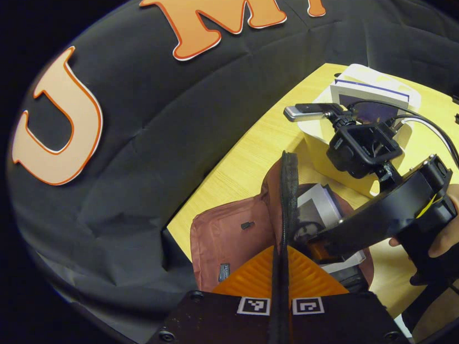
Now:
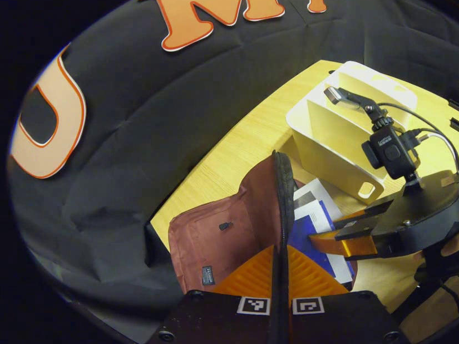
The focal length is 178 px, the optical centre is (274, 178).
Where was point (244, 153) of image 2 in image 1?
[258, 158]
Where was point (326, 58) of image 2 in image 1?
[330, 61]
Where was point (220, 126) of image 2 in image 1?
[233, 132]
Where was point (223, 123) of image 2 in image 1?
[236, 129]
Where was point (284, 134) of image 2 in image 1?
[295, 139]
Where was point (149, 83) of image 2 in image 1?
[163, 92]
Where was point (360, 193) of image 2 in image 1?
[371, 192]
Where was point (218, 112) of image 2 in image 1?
[231, 118]
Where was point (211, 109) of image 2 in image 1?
[223, 116]
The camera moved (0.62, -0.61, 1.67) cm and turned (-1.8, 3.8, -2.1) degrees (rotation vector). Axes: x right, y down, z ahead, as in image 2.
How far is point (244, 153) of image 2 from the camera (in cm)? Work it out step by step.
Match in image 1: (258, 158)
Lens distortion: small
Without the rotation = (258, 158) rotated by (1.8, -3.8, 2.1) degrees = (247, 151)
Shift in x = 247 − 244 = 3 px, too small to triangulate
Estimated depth ≈ 55.3 cm
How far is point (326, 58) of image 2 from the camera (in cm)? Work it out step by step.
Match in image 1: (330, 61)
Lens distortion: too large to triangulate
Estimated depth ≈ 78.6 cm
